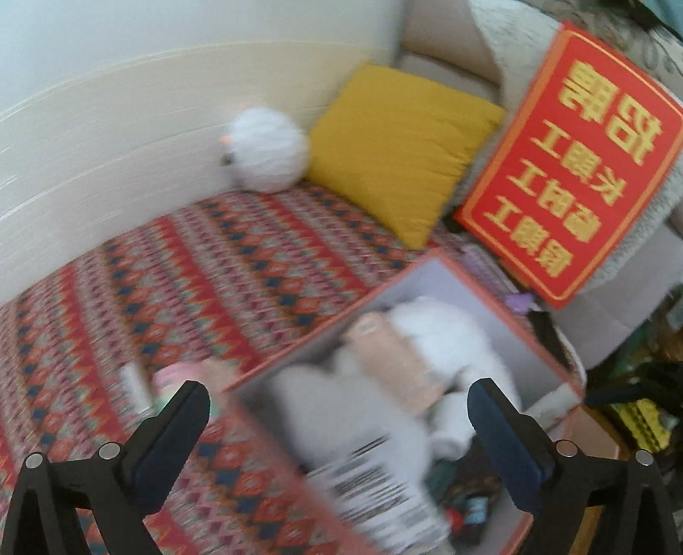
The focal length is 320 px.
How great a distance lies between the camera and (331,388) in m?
0.279

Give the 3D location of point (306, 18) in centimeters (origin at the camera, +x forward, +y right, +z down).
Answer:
(46.3, -6.9, -52.8)

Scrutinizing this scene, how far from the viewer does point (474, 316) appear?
1.311ft

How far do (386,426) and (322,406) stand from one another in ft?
0.202

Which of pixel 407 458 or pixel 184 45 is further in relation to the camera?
pixel 184 45

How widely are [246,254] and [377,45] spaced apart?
1.960ft

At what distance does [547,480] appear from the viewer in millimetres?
50

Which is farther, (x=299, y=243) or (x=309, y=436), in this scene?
(x=299, y=243)

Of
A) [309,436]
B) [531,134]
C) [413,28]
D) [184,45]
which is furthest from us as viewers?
[413,28]

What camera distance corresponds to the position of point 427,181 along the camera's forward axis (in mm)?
573

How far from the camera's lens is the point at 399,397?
29.1cm

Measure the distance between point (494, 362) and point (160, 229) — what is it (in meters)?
0.557

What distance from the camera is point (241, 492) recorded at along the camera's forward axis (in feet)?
0.936

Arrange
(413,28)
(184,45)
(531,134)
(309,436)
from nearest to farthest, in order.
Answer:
1. (309,436)
2. (184,45)
3. (531,134)
4. (413,28)

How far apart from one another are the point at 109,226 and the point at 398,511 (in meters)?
0.646

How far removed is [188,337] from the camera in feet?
1.263

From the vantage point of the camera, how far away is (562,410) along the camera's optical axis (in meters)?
0.316

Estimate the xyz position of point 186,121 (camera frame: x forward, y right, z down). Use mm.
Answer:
(474, -281, -299)

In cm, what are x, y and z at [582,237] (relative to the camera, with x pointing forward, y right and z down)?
(46.3, 44.5, -9.1)

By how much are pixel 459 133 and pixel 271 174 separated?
0.378m

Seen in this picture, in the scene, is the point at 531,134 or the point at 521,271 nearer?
the point at 531,134

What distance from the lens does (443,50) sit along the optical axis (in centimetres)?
54.2

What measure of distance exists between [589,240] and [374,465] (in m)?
0.537
